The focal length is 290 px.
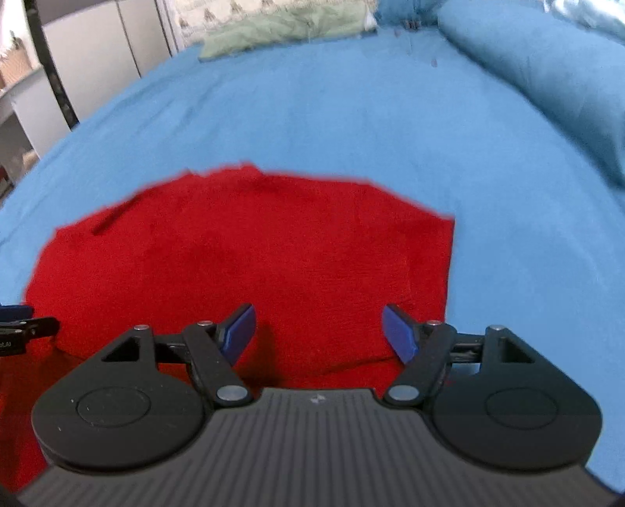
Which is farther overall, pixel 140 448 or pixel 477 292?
pixel 477 292

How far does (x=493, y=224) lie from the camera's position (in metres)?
0.222

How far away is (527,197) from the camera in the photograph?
235 mm

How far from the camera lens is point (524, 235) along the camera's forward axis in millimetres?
207

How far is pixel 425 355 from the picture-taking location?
0.251 feet

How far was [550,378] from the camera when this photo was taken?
0.053m

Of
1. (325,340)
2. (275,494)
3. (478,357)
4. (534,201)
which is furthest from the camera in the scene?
(534,201)

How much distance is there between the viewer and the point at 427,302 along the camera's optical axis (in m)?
0.168

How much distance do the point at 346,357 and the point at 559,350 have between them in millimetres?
148

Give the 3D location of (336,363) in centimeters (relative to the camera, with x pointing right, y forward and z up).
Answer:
(1.0, 15.0, -5.8)

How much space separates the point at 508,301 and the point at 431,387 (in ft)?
0.503

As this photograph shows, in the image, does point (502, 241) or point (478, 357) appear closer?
point (478, 357)

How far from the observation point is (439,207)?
0.814 ft

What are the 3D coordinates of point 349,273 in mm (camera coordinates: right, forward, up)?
(19, 186, -11)

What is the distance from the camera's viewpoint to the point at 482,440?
42 mm

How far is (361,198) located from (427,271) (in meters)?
0.083

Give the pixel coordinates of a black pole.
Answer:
[51, 70]

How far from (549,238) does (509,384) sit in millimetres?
218
